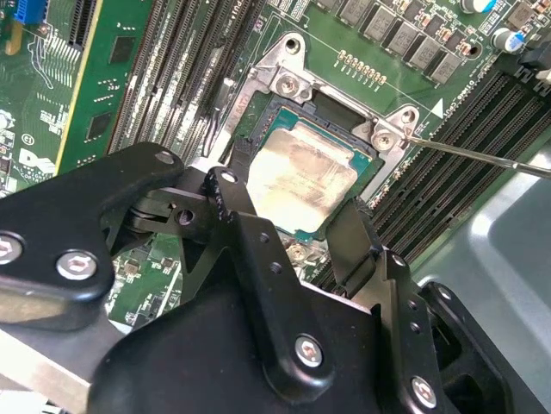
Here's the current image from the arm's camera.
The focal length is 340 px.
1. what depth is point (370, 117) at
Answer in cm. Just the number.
13.6
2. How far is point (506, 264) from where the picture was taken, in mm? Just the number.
148
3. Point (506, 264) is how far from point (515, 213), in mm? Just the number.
25
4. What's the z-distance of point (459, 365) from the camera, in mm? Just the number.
92
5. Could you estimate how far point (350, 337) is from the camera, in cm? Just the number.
8.0
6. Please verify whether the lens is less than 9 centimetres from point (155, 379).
yes
